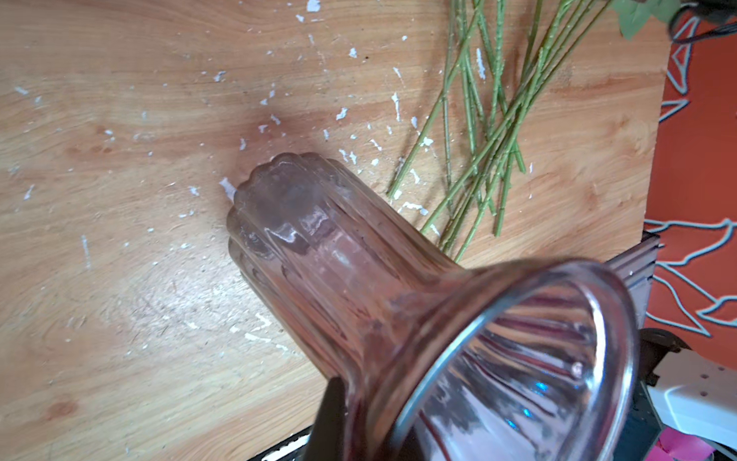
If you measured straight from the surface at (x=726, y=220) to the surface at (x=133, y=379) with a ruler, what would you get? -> roughly 80.2 centimetres
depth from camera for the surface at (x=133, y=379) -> roughly 24.8 centimetres
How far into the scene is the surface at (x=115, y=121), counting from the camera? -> roughly 19.7 centimetres
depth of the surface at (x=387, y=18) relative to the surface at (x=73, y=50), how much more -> roughly 8.4 centimetres
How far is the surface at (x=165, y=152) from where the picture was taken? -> roughly 21.5 centimetres
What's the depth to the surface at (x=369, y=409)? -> roughly 7.8 centimetres
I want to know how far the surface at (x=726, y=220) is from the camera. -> roughly 54.8 centimetres
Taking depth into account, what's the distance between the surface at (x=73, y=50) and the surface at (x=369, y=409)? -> roughly 23.4 centimetres
